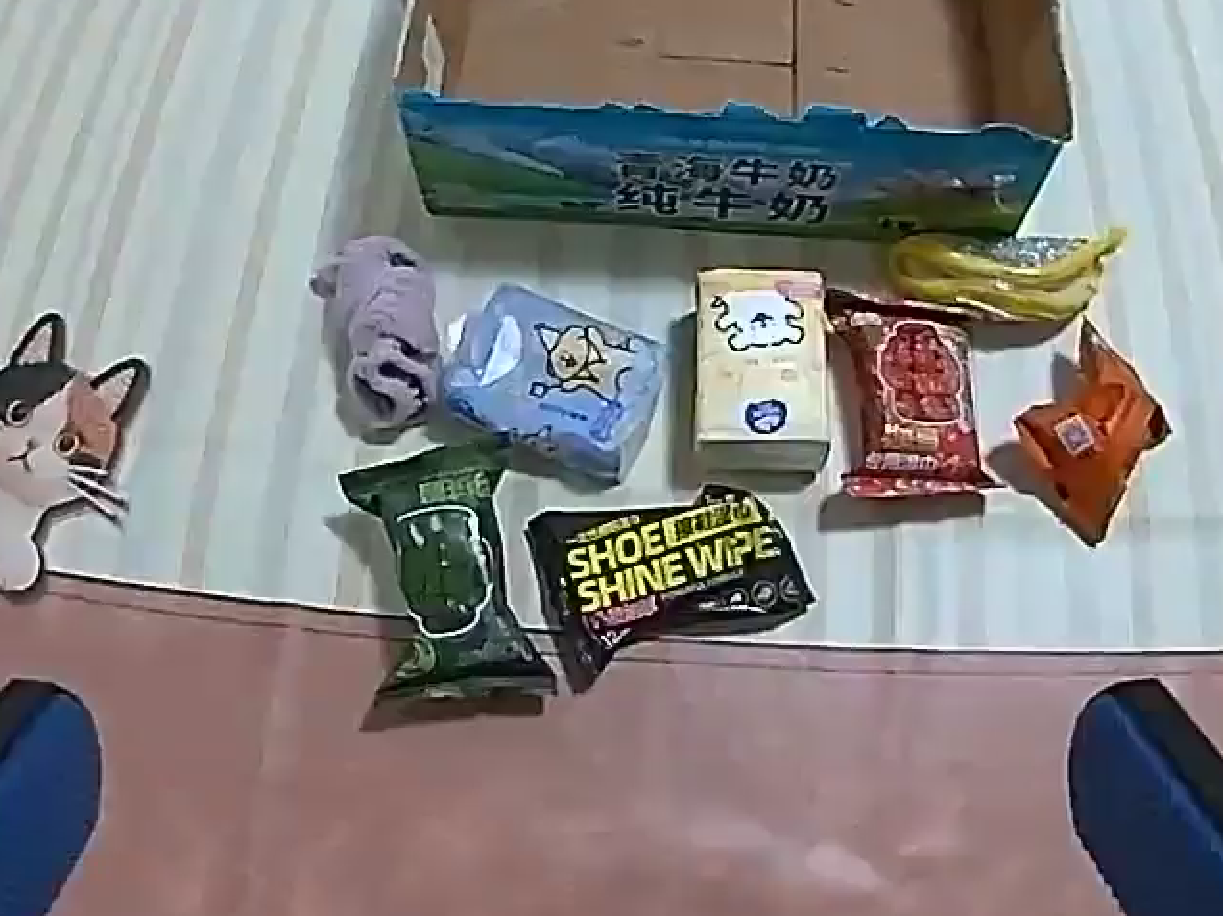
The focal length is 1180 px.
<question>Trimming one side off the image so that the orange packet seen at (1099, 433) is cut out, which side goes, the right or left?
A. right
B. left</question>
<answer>A</answer>
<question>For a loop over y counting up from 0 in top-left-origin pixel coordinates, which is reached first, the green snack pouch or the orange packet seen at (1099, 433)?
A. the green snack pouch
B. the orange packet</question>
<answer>B</answer>
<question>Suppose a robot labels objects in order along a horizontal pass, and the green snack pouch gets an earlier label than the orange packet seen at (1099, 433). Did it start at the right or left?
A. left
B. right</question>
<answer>A</answer>
